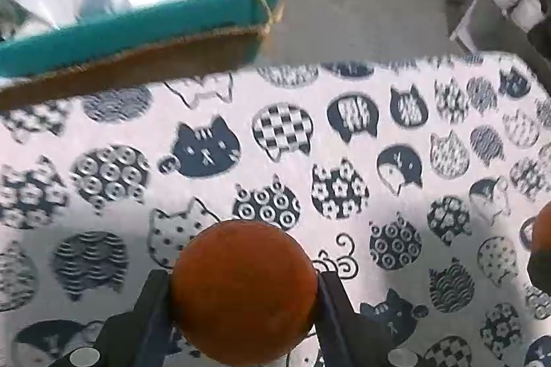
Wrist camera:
Is the teal box at pixel (83, 44) supposed to come closer to the camera or go farther from the camera to get to the orange at pixel (241, 283)?
(A) farther
(B) closer
B
With an aperture of 8 centimeters, is the gripper too narrow for the orange at pixel (241, 283)?
(A) No
(B) Yes
A
The orange at pixel (241, 283) is where the teal box at pixel (83, 44) has to end up. Which way does it move, left or right?
(A) left
(B) right
B
